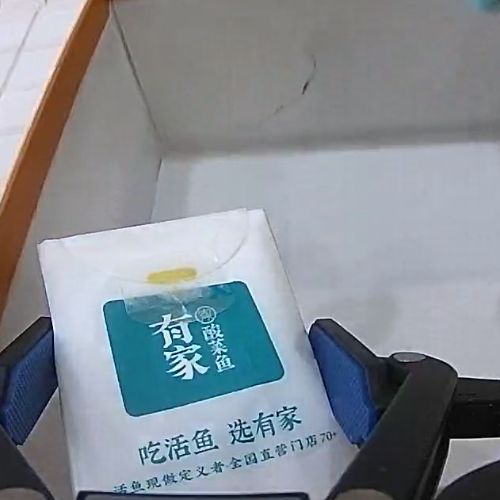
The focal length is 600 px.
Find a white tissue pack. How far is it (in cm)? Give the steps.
Position in the image: (187, 368)
Endpoints: (60, 389), (311, 353)
Span in the image = √((311 − 60)² + (389 − 353)²) = 254 px
Physical span ≈ 5.5 cm
Depth = focal length × physical span / span in the image = 600 × 5.5 / 254 = 13.0 cm
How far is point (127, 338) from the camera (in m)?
0.124
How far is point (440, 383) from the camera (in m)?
0.088
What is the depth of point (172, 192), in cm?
29.6
